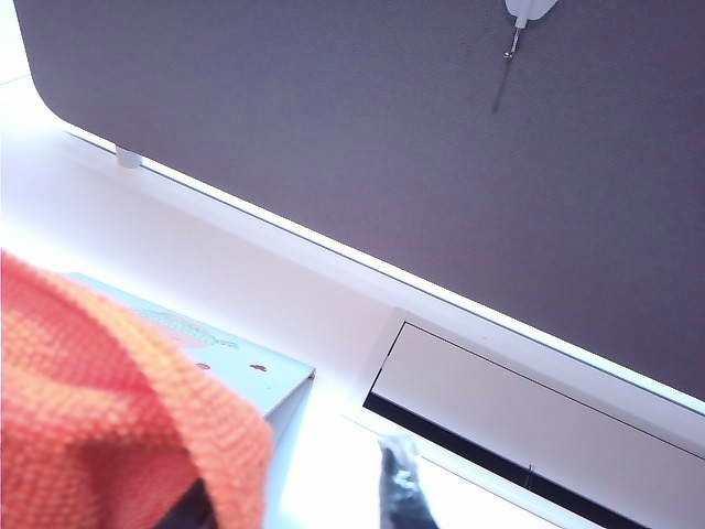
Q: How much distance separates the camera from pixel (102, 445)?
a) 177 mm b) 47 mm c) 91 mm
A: c)
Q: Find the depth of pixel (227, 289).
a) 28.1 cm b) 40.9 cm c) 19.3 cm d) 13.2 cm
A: b)
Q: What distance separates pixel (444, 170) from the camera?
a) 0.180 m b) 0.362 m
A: b)
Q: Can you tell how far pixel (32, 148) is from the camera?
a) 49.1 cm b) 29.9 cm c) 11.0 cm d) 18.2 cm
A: a)
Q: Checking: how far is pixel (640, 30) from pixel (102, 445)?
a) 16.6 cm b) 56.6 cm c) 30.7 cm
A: c)
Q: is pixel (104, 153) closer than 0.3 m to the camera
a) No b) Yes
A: a)
